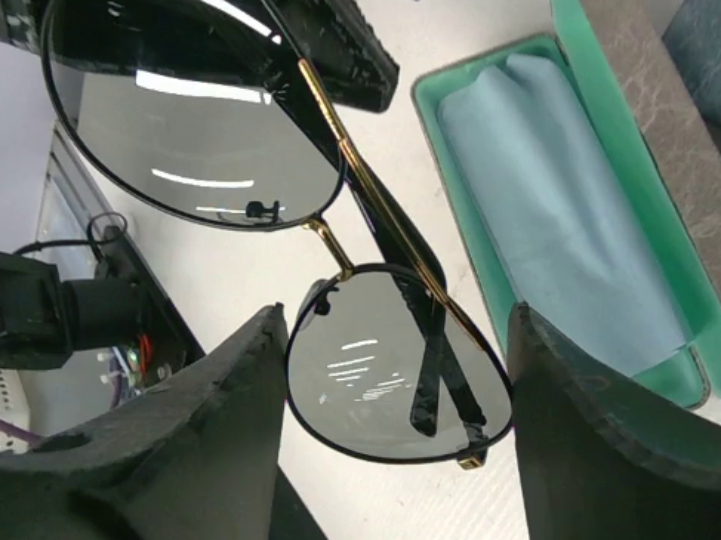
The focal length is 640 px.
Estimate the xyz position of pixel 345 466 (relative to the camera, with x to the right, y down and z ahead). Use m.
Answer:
(-0.008, 0.116, 0.387)

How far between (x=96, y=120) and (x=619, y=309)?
19.2 centimetres

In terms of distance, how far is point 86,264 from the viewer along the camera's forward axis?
67.4 cm

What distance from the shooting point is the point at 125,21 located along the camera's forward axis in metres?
0.131

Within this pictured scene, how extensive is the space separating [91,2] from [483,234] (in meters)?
0.172

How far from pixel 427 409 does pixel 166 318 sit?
442 mm

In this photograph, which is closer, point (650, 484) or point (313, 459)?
point (650, 484)

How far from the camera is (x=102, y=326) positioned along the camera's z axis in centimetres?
55.2

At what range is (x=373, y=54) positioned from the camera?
146 mm

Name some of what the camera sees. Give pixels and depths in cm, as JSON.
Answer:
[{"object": "open case", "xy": [653, 135], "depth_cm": 17.2}]

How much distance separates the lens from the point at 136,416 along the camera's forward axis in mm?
87

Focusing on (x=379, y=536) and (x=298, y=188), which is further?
(x=379, y=536)

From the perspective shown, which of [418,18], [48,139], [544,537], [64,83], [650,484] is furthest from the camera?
[48,139]

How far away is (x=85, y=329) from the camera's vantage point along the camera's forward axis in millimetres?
542

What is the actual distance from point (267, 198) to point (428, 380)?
5.3 cm

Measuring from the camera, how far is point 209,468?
8.8cm

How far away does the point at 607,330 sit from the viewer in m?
0.241

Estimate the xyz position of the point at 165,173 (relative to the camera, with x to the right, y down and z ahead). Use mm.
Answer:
(-42, -21, 140)
